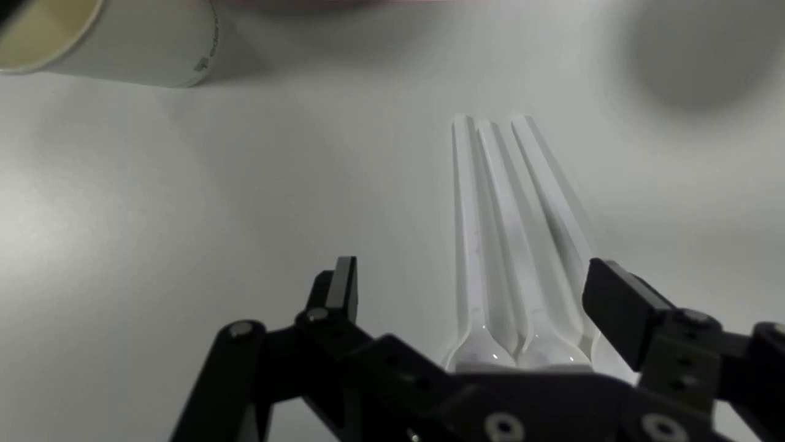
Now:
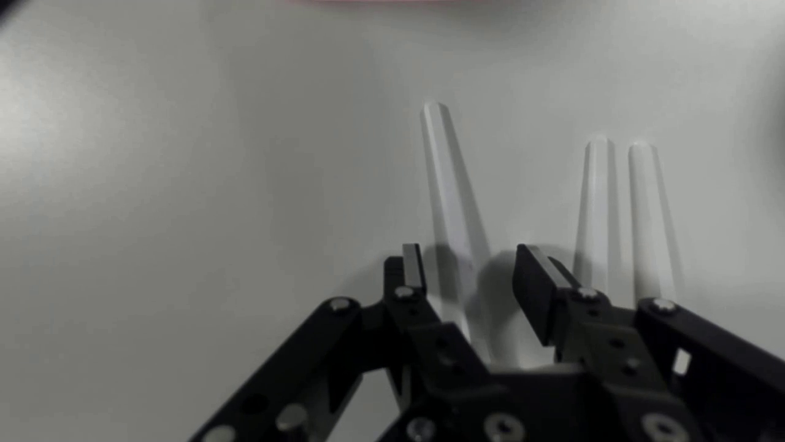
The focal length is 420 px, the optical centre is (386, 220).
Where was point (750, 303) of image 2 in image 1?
[642, 215]
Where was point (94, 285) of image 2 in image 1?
[143, 341]
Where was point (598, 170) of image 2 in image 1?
[492, 146]
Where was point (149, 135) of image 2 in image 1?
[153, 216]
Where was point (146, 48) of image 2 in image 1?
[133, 153]
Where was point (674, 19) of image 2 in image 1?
[513, 17]
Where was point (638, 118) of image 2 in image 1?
[510, 98]
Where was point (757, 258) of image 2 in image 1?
[636, 178]
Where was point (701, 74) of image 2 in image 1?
[547, 52]
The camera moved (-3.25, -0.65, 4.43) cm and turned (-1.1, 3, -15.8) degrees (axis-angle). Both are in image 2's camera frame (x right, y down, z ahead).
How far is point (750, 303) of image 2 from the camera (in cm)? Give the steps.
Same point in image 1: (642, 215)
Lens distortion: small
Corrected for the turn = (642, 215) rotated by (1.1, -3, 15.8) degrees = (606, 272)
Disparity in x = 606 - 750 = -144 px
Pixels from centre = 606 - 386 = 220 px
Depth = (focal length * move right - pixels from centre * move ahead) / disparity = (420 * (-3.25) - 220 * 4.43) / (-144) = (-1365 - 974.6) / (-144) = -2339.6 / (-144) = 16.2 cm
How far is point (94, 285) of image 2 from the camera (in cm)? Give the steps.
Same point in image 1: (143, 341)
Lens distortion: small
Corrected for the turn = (143, 341) rotated by (1.1, -3, 15.8) degrees = (90, 261)
Disparity in y = 261 - 285 = -24 px
Pixels from centre = 261 - 220 = 41 px
Depth = (focal length * move down - pixels from centre * move ahead) / disparity = (420 * (-0.65) - 41 * 4.43) / (-24) = (-273 - 181.63) / (-24) = -454.63 / (-24) = 18.9 cm
